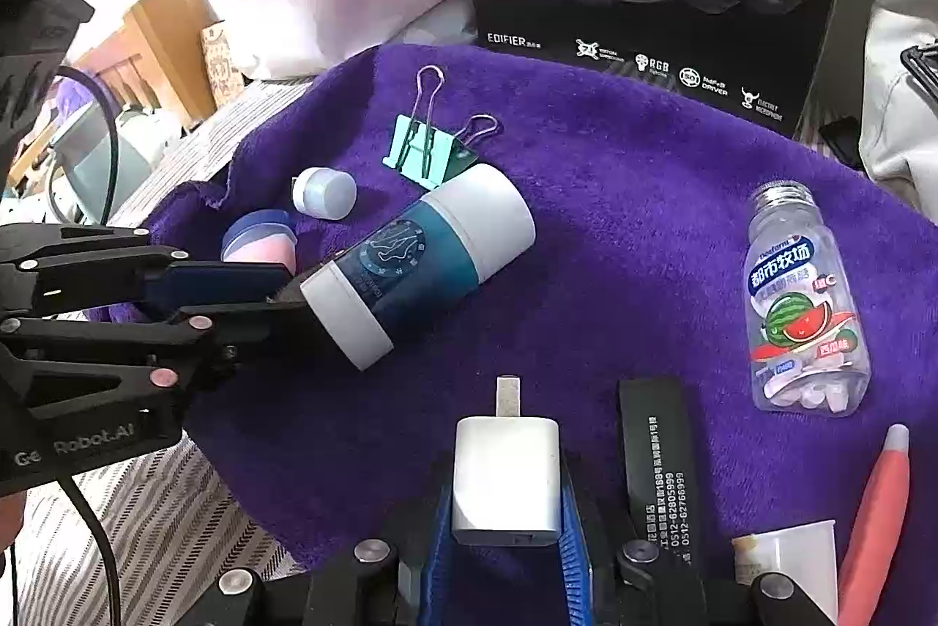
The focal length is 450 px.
Input: Suppose I mirror this picture across its horizontal axis. Would the pink tube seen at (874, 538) then appear on the right or left?
[A] right
[B] left
Output: A
Input: A tray lid slides in from the camera's right side. Which is hidden last: the pink tube or the white charger plug?
[A] the white charger plug
[B] the pink tube
Output: A
